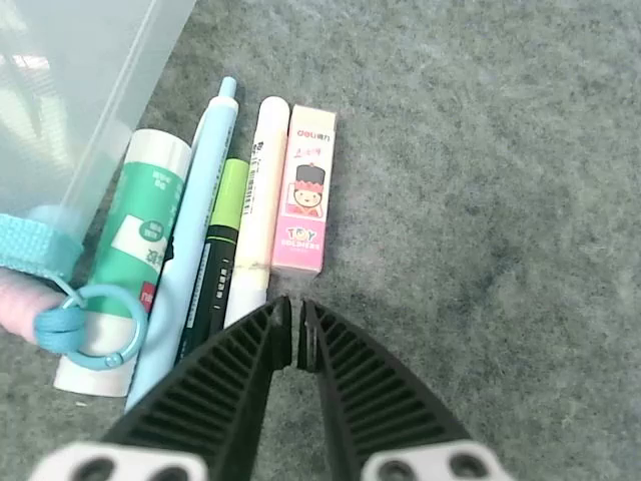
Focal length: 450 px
### Now determine: the spot at (627, 42) or the light blue pen at (201, 200), which is farther from the camera?
The spot at (627, 42).

